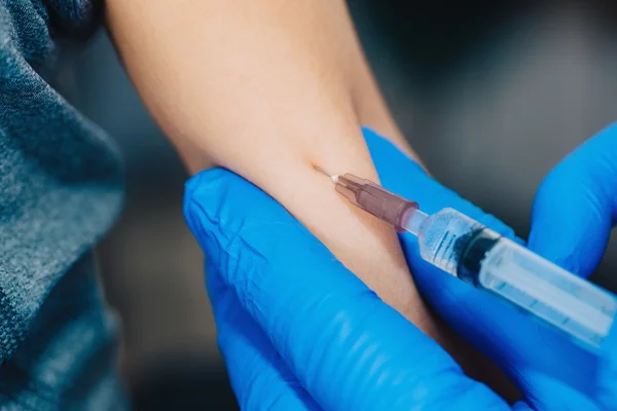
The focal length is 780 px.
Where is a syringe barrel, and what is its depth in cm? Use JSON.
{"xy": [517, 276], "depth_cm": 17.5}
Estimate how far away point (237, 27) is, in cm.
19.1
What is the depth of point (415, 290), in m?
0.205
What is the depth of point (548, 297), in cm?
17.2
